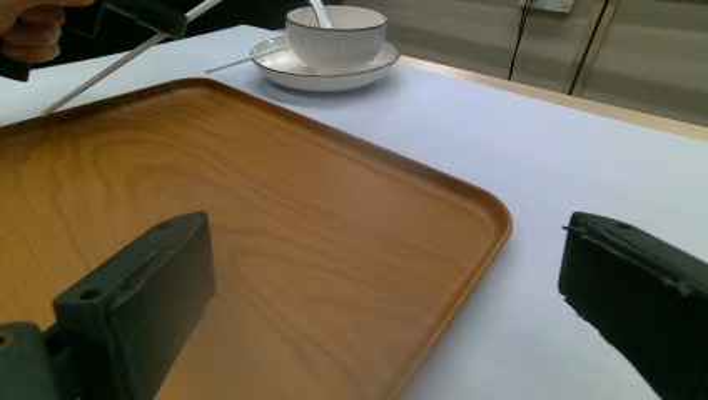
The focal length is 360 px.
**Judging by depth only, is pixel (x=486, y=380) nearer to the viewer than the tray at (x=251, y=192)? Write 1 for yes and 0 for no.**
1

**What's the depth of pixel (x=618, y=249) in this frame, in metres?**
0.073 metres.

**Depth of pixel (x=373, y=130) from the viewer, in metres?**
0.346 metres.

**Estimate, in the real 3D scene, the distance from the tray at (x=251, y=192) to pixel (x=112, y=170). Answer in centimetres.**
11.6 centimetres.

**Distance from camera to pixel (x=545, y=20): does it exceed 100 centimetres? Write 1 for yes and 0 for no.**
1

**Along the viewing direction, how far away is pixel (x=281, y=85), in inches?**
16.8 inches.

